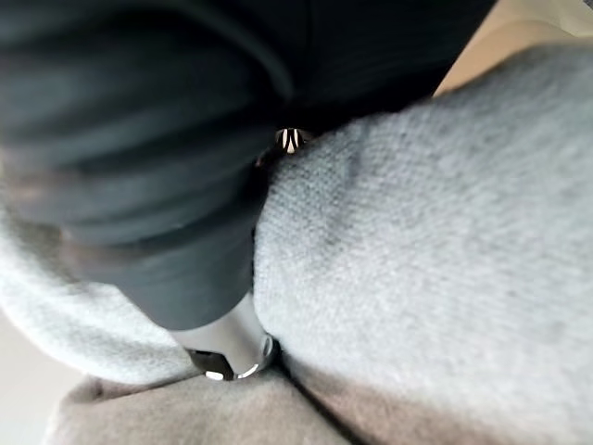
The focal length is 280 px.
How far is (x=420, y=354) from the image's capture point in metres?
0.066

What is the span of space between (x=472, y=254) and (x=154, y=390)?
0.098m

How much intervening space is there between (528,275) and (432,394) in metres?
0.037

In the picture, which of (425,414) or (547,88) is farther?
(425,414)

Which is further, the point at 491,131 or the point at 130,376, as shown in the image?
the point at 130,376

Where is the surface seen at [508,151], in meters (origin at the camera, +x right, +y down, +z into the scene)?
(0.040, -0.015, 0.051)

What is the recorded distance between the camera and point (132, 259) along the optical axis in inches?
2.47

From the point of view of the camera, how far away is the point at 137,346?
8.6cm

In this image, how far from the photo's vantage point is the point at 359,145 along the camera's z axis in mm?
71

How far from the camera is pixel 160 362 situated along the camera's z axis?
0.288ft

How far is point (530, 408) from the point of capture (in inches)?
2.10

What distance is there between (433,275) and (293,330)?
37 mm

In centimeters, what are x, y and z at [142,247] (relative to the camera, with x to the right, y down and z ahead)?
(-3.3, 0.3, 6.3)

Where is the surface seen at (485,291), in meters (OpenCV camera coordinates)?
(0.038, 0.011, 0.054)

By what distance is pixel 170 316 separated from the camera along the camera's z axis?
76 mm

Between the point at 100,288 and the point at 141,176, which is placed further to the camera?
the point at 100,288

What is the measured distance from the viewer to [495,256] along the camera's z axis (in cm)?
5.3

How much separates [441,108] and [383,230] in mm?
28

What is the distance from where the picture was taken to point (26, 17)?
1.38 inches
